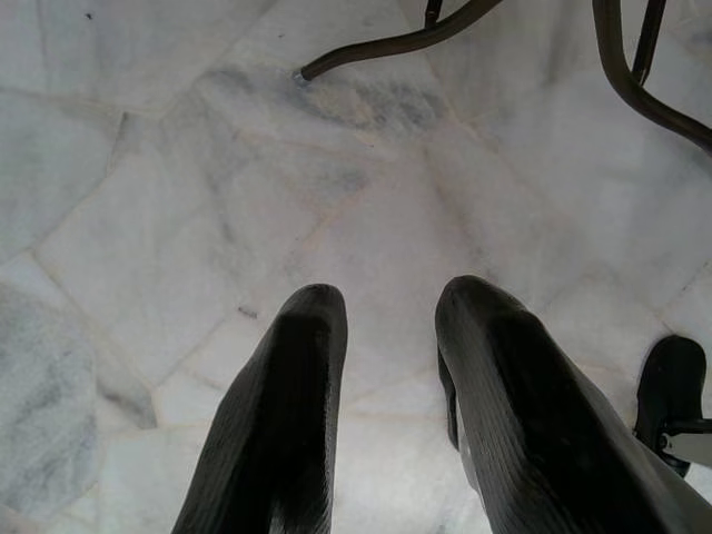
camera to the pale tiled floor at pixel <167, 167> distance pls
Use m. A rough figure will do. 0.72 meters.
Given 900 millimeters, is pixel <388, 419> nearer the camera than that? Yes
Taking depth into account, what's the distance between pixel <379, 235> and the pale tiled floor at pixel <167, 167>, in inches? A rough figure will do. roughly 14 inches
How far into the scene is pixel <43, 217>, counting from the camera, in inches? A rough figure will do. Roughly 29 inches.
